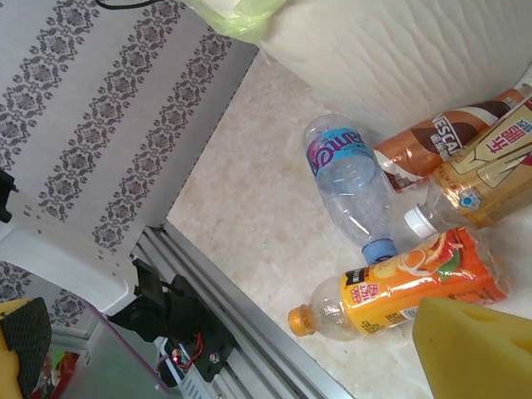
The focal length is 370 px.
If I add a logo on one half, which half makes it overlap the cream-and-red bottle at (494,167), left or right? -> Right
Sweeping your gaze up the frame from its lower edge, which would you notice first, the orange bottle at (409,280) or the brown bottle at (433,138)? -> The orange bottle
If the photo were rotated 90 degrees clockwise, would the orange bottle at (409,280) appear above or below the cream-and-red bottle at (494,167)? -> Above
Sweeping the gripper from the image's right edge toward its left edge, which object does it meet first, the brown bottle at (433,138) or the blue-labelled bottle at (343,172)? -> The brown bottle
